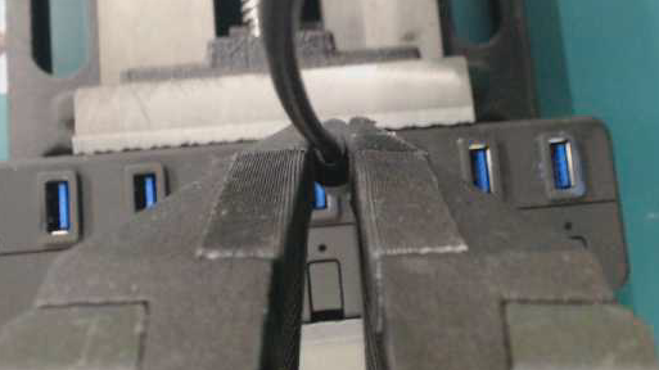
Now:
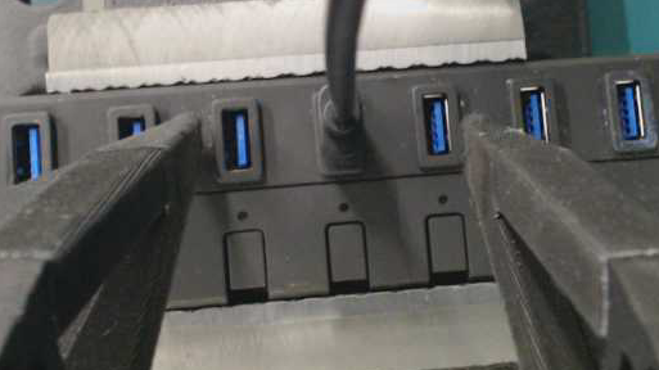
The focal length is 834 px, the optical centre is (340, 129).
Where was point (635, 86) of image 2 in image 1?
[565, 144]
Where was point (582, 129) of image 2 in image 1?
[521, 180]
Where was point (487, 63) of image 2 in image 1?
[441, 126]
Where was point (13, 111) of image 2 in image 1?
[46, 169]
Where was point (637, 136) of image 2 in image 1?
[568, 186]
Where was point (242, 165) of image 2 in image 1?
hidden
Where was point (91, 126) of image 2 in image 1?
[111, 181]
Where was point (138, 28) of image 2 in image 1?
[149, 99]
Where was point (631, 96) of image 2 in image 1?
[562, 152]
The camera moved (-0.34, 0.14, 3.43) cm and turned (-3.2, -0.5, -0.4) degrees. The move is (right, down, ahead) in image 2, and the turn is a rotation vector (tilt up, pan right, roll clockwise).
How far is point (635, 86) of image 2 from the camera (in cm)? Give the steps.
In image 1: (565, 144)
Lens distortion: small
Without the rotation = (565, 144) rotated by (3.2, 0.5, 0.4) degrees = (573, 99)
Shift in x = 573 - 635 = -62 px
Pixels from centre = 573 - 340 = 233 px
Depth = (focal length * move right - pixels from centre * move ahead) / shift = (834 * (-0.34) - 233 * 3.43) / (-62) = (-283.56 - 799.19) / (-62) = -1082.75 / (-62) = 17.5 cm
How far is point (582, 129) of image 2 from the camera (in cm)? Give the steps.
In image 1: (521, 180)
Lens distortion: small
Without the rotation = (521, 180) rotated by (3.2, 0.5, 0.4) degrees = (528, 135)
Shift in x = 528 - 582 = -54 px
Pixels from centre = 528 - 340 = 188 px
Depth = (focal length * move right - pixels from centre * move ahead) / shift = (834 * (-0.34) - 188 * 3.43) / (-54) = (-283.56 - 644.84) / (-54) = -928.4 / (-54) = 17.2 cm
